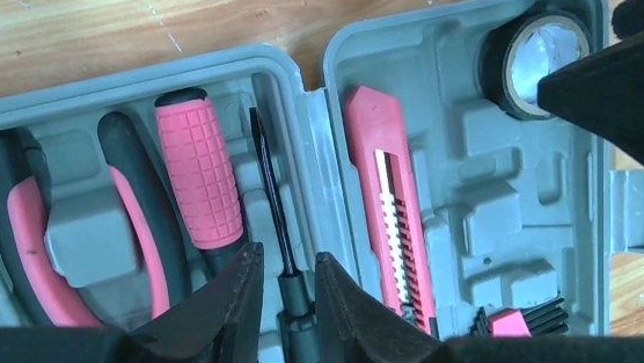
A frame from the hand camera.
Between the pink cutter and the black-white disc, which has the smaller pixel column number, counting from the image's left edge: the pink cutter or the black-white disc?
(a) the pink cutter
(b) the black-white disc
a
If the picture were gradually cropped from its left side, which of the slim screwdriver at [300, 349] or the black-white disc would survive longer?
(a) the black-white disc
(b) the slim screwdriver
a
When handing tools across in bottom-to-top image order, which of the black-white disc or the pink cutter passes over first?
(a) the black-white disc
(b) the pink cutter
b
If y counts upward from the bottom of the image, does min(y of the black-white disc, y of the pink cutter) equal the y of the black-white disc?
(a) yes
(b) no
b
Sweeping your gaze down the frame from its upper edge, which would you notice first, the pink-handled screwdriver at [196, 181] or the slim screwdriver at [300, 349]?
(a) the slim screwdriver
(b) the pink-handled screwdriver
b
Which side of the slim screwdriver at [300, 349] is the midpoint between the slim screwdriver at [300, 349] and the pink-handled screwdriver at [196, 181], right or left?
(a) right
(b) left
b
